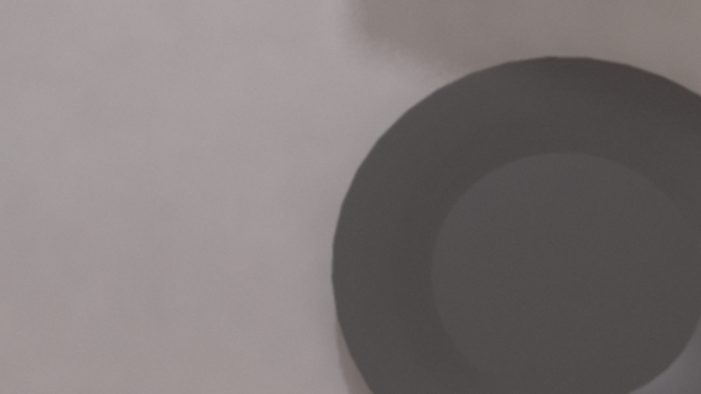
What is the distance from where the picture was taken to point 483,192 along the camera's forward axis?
1071mm

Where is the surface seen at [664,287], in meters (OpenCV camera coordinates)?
(0.165, 0.048, 1.046)

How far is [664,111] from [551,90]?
6.2 centimetres

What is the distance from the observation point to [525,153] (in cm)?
107.9

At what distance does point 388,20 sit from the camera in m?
1.121

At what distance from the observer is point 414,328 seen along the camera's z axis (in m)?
1.035

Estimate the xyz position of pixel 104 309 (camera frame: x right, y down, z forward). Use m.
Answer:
(-0.132, 0.061, 1.053)

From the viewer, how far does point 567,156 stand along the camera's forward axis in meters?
1.079

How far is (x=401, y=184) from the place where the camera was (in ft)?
3.496

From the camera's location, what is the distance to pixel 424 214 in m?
1.063

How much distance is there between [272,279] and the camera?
105.8 cm

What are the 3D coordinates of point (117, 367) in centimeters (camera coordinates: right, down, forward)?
(-12.3, 9.1, 104.0)

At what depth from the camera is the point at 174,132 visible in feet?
3.595
